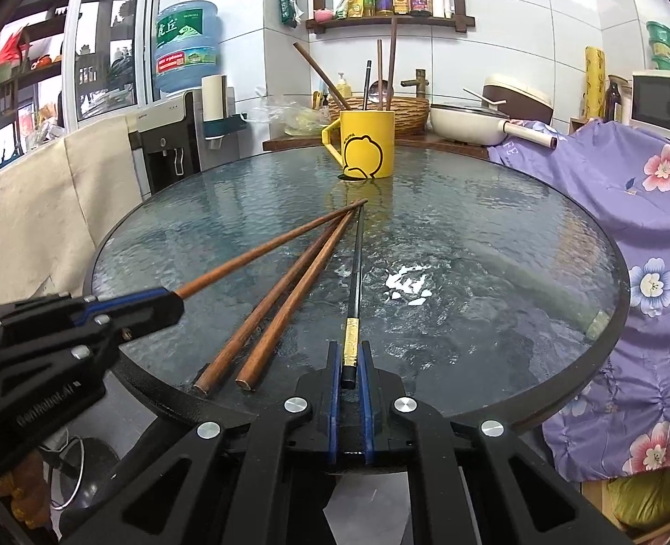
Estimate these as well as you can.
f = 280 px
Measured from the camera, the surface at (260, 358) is 5.2 in away.
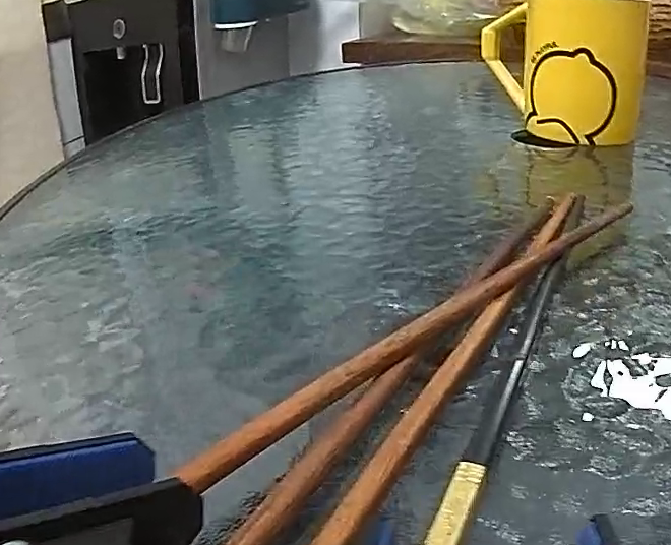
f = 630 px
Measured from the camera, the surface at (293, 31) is 45.9 in away.
